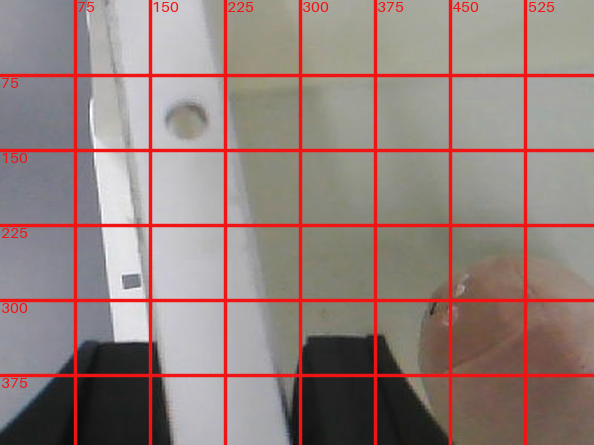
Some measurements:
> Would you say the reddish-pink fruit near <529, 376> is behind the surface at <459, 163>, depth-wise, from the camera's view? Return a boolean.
false
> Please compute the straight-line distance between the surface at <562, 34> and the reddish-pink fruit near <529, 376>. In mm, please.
about 182 mm
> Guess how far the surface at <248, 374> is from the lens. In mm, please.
about 91 mm
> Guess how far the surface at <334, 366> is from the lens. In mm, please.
about 98 mm
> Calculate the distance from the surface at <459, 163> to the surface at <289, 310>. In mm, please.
about 113 mm
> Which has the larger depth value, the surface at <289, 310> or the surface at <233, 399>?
the surface at <289, 310>
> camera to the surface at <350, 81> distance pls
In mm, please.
about 362 mm
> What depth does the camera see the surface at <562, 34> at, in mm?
about 355 mm
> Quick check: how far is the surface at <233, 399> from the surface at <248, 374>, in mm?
about 3 mm
